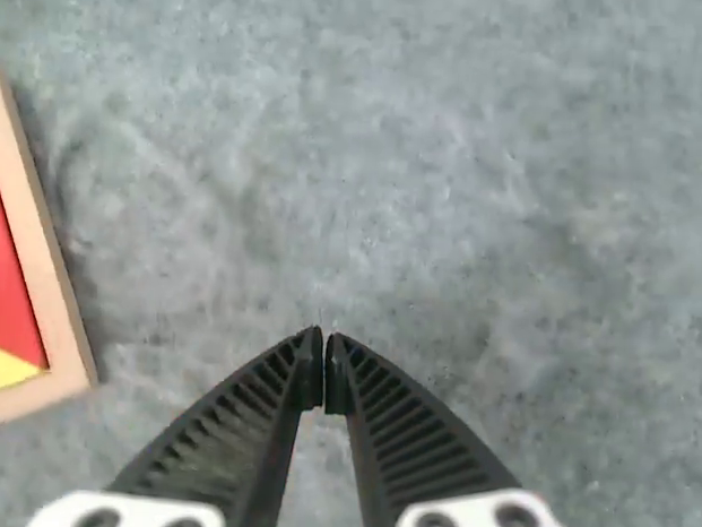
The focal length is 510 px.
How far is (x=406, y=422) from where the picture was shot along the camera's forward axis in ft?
0.314

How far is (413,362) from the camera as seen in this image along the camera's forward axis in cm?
17.7

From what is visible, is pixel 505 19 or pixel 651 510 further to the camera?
pixel 505 19

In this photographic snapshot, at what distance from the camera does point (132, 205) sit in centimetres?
18.6

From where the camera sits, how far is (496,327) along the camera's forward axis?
18.1 cm

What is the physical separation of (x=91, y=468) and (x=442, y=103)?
17.9cm

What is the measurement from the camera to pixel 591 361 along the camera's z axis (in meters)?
0.180

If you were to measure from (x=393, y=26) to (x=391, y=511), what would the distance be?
18.6 centimetres

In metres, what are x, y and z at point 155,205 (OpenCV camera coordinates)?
(-0.071, -0.021, 0.186)

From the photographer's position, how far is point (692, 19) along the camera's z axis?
8.33 inches

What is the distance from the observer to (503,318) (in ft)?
0.596

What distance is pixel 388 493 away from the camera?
0.081 meters

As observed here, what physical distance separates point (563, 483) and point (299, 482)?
8.9cm

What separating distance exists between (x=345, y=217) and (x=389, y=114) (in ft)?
0.149

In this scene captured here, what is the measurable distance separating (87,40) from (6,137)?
0.168 ft

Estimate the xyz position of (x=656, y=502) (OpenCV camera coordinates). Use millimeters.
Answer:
(104, 82, 172)

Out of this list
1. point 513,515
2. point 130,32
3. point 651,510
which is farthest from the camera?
point 130,32

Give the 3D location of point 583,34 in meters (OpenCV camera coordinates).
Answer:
(0.095, -0.094, 0.208)

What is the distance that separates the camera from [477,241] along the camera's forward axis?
0.188m

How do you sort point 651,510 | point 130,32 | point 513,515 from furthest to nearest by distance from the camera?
point 130,32 > point 651,510 > point 513,515

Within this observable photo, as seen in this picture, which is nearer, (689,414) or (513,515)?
(513,515)

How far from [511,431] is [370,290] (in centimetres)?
6.8
